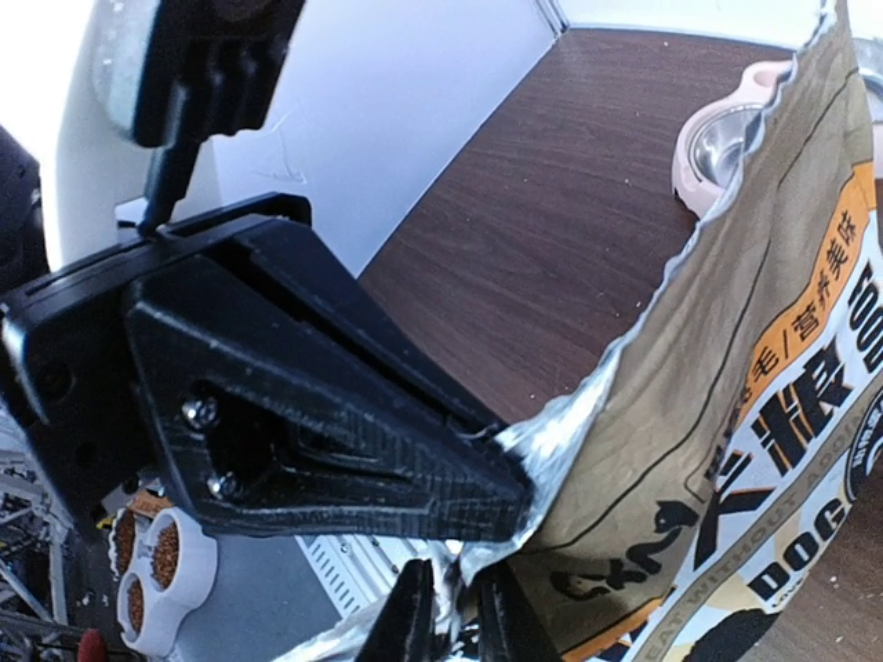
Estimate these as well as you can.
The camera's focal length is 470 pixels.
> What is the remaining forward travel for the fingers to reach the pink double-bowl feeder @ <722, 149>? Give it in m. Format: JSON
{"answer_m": 0.345}
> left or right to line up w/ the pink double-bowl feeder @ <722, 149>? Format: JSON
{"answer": "right"}
